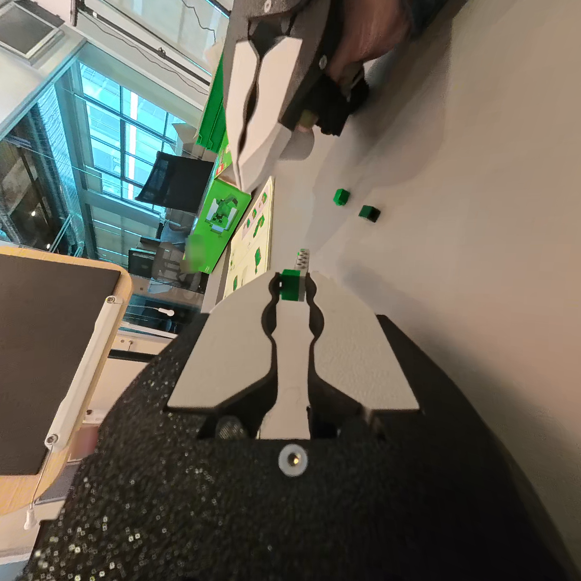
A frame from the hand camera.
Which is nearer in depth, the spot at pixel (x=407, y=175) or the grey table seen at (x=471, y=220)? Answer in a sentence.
Weighing the spot at pixel (x=407, y=175) against the grey table seen at (x=471, y=220) for camera distance, the nearer is the grey table seen at (x=471, y=220).
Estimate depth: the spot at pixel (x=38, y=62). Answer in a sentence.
The camera is separated from the spot at pixel (x=38, y=62) by 263.3 centimeters.
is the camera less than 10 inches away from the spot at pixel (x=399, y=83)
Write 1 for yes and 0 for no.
1
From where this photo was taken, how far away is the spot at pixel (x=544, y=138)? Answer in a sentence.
The distance from the camera to the spot at pixel (x=544, y=138) is 9.2 centimeters.
